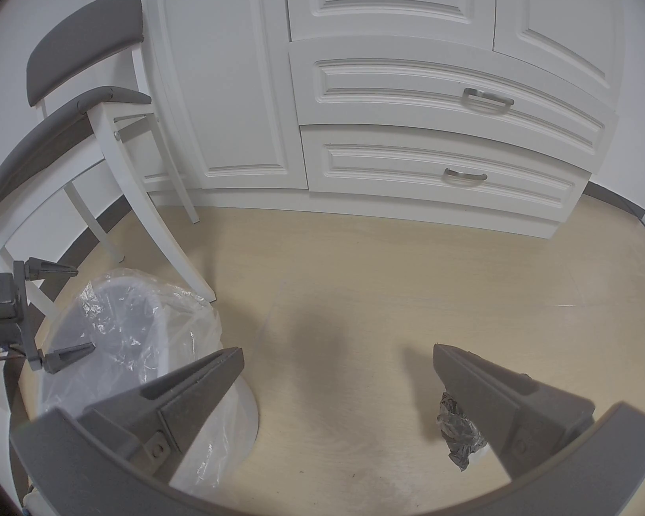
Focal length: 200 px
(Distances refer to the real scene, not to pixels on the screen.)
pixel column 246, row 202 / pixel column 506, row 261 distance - 79.9 cm.
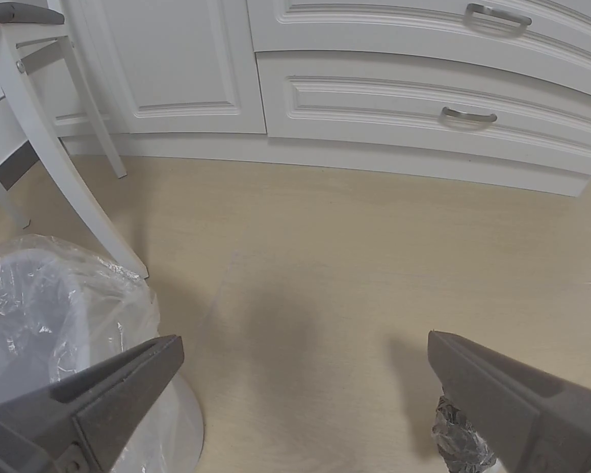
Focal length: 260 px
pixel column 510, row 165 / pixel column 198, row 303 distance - 66.9 cm.
